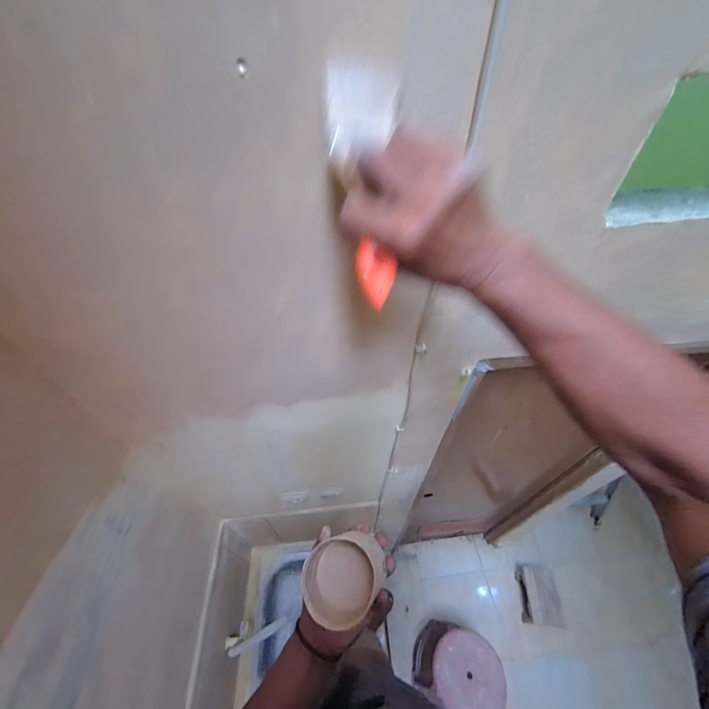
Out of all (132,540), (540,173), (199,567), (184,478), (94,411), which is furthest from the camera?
(199,567)

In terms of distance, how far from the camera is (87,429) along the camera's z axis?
0.537m

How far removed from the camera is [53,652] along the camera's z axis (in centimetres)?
46.2

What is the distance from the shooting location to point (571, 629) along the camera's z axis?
1640mm

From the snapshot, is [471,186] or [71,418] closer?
[471,186]

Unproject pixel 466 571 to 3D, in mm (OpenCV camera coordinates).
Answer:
(695, 1344, 1931)

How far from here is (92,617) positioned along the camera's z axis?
53.2cm

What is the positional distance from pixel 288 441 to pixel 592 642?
2.026 m

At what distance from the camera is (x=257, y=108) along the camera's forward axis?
0.899 ft

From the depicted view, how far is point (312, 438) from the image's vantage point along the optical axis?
0.737 m

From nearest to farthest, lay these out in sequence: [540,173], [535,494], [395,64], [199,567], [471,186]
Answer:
[471,186] < [395,64] < [540,173] < [199,567] < [535,494]

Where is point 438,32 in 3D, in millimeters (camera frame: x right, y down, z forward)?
(68, -261, 252)

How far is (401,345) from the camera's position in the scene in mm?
517

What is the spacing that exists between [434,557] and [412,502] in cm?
114.9

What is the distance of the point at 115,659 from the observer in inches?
22.94

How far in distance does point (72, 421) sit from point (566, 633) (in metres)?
2.378

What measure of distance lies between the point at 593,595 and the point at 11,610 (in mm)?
2286

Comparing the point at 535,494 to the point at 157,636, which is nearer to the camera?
the point at 157,636

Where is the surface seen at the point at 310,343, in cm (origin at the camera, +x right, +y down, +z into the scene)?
(-6.9, -1.8, 48.9)

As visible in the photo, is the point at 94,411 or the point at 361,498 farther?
the point at 361,498

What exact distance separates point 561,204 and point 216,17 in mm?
379

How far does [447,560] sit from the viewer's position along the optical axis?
77.09 inches

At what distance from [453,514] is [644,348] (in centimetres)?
211.8
